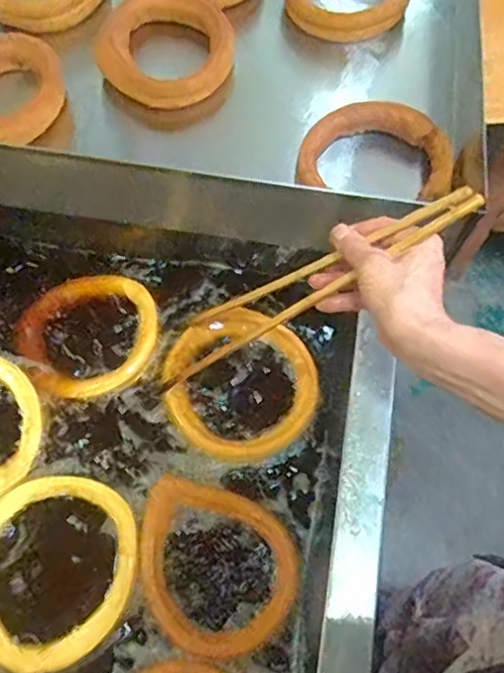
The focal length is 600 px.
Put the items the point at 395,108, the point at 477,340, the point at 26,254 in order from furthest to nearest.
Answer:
the point at 26,254 → the point at 395,108 → the point at 477,340

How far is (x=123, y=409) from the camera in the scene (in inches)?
25.47

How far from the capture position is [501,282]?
5.233ft

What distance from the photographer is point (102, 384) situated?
0.660 meters

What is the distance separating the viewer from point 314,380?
66.4 centimetres

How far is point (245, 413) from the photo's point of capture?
0.649 metres

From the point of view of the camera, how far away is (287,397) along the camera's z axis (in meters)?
0.657

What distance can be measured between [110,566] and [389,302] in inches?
14.59

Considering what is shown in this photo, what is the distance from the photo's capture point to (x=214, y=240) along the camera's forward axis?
72.8 centimetres

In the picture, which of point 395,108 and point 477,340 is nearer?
point 477,340

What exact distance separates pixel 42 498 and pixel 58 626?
4.69 inches

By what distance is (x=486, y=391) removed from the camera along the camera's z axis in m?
0.409

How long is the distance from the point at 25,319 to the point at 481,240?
1.192 meters

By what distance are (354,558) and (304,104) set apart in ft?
1.908

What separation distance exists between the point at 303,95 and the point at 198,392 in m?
0.433

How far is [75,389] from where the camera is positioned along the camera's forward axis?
2.160ft

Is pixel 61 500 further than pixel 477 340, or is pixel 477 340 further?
pixel 61 500

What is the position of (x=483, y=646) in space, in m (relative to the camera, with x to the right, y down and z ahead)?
(0.182, 0.243, 0.476)

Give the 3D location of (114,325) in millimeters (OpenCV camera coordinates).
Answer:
(-157, -13, 692)

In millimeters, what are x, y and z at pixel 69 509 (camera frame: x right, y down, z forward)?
(-180, 171, 598)

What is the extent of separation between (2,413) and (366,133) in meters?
0.509

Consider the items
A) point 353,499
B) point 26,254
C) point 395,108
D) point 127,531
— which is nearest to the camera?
point 353,499

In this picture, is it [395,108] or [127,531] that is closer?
[127,531]
